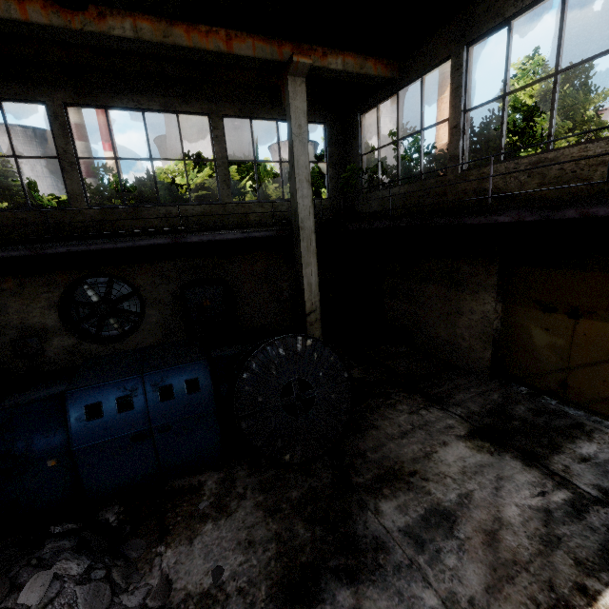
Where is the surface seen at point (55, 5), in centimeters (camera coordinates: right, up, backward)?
(-444, 534, -543)

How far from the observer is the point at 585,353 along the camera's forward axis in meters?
5.93

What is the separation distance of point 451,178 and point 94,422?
8.94 meters

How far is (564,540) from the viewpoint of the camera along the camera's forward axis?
12.2 ft

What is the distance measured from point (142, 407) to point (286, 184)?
13635 millimetres

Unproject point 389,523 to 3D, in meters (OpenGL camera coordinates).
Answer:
(1.15, -2.96, -4.11)

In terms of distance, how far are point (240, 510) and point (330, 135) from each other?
37.9ft

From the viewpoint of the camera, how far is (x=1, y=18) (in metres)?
5.19

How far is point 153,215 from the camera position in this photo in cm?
928

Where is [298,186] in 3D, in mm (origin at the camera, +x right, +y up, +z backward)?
(-161, 3078, -7910)

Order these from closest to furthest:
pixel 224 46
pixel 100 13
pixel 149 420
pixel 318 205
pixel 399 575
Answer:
pixel 399 575
pixel 149 420
pixel 100 13
pixel 224 46
pixel 318 205

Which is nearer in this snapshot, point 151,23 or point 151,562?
point 151,562

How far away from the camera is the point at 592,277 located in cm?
564

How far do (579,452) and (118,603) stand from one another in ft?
22.7

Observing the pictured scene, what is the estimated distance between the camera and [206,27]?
6.43m

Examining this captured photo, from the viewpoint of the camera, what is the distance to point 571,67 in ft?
17.1

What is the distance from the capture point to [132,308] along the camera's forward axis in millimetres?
13664

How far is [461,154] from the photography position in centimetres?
730

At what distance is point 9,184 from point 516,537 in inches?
900

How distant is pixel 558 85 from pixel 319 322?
275 inches

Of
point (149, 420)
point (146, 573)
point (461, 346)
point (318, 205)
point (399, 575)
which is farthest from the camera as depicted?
point (318, 205)

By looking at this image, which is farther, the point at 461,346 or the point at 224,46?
the point at 461,346

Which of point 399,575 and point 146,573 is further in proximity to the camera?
point 146,573
